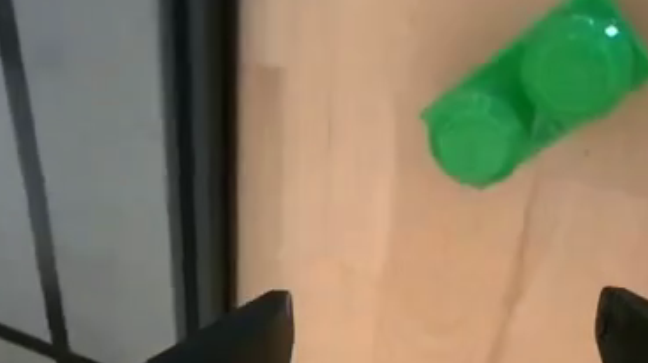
### To push the green two-stud block at [541, 79] toward the black frame rail at [199, 104], which side of the green two-stud block at [541, 79] does my hand go on, right or left, from the camera's view?
Right

### Moving sideways at a steady speed, the green two-stud block at [541, 79] would exit the picture slowest by heading which way, right or left?
Left

### Which way should the camera pan to push the black frame rail at [199, 104] out of the frame as quickly as possible: right or left?
Right

### If the gripper always grabs whichever remaining object is closest to the camera, would it grab the green two-stud block at [541, 79] later than the black frame rail at [199, 104]?
No

